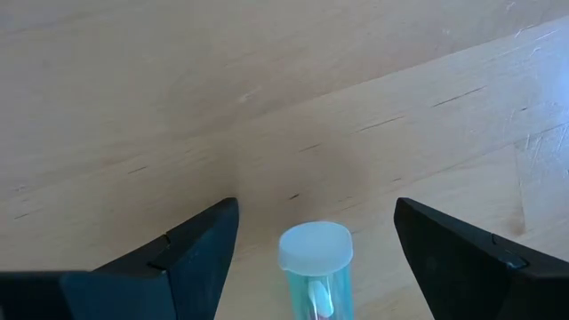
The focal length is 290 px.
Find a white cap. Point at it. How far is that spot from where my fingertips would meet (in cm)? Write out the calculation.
Where the fingertips would meet: at (313, 213), depth ≈ 11.0 cm
White cap: at (315, 244), depth ≈ 10.7 cm
Ahead = object depth − fingertip depth = 10.7 − 11.0 = -0.3 cm
Right of the fingertips ≈ 0.0 cm
Down from the fingertips ≈ 1.1 cm
Straight-line distance = √(ahead² + right² + down²) = √((-0.3)² + 0.0² + 1.1²) = 1.1 cm
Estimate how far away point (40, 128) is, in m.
0.09
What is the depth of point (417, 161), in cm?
11.9
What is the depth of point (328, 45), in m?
0.10
